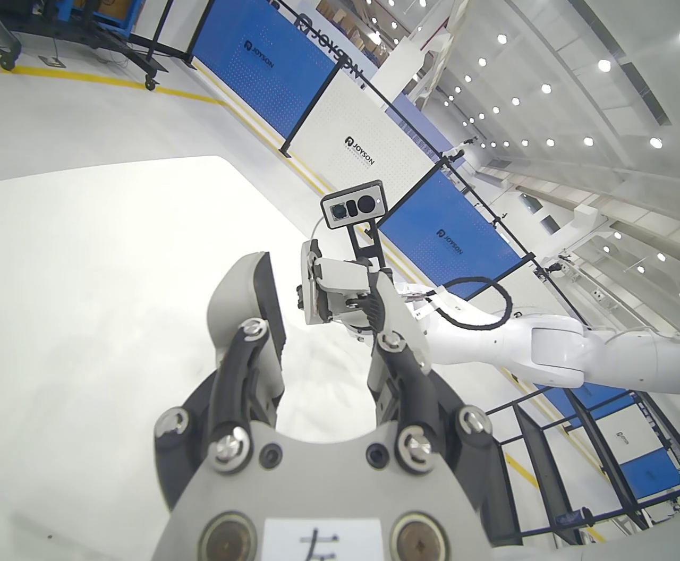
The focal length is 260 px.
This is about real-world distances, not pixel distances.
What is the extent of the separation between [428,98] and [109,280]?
294.61 inches

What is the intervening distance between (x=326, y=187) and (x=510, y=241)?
230.8cm

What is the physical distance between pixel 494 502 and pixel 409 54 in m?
5.71

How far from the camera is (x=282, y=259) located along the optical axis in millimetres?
513

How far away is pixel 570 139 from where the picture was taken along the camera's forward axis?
4.28 metres

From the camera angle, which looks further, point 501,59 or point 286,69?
point 501,59

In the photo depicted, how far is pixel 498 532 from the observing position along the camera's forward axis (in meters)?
1.37

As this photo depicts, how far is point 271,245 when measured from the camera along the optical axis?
1.689ft

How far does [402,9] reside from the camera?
4.43 metres

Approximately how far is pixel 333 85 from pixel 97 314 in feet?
10.14

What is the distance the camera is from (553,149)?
4778mm

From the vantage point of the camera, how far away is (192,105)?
2.15m

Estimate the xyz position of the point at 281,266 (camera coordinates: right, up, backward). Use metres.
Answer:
(-0.095, 0.028, -0.495)

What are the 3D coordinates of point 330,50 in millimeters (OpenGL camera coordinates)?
(4, 2292, -2421)

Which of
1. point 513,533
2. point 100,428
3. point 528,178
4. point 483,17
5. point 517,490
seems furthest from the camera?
point 528,178

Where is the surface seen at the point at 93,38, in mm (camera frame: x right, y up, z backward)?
(-1597, 1636, -1478)

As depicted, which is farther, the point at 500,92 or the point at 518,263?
the point at 500,92

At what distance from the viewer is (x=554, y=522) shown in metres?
1.11

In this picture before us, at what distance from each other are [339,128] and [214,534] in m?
3.18

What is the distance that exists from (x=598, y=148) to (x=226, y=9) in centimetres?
587.1

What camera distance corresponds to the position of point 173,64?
95.78 inches

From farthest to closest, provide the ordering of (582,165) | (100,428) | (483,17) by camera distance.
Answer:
1. (582,165)
2. (483,17)
3. (100,428)

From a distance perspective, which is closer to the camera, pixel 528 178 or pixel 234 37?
pixel 234 37
